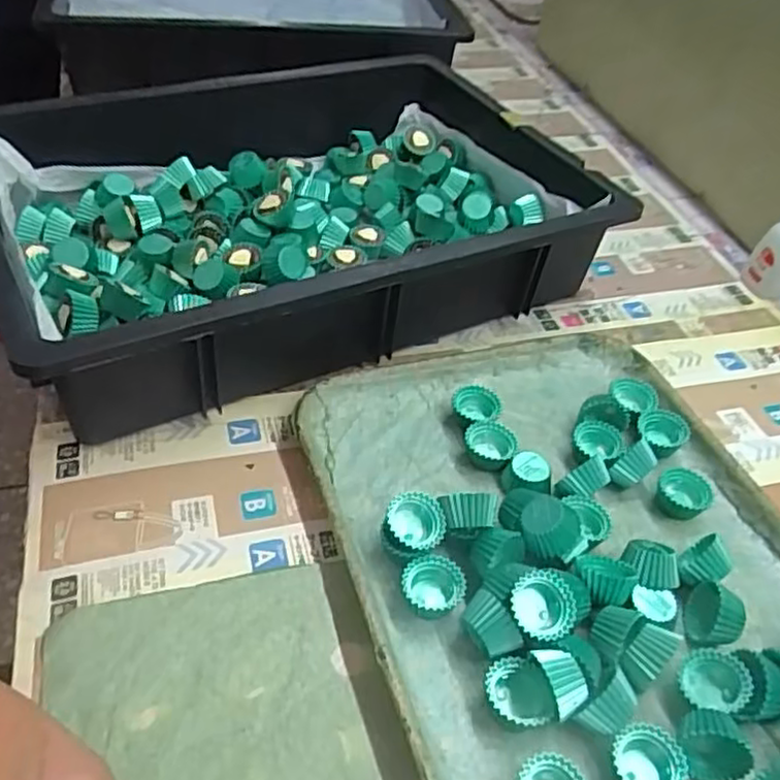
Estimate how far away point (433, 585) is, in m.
0.36
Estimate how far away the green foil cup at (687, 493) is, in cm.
43.6
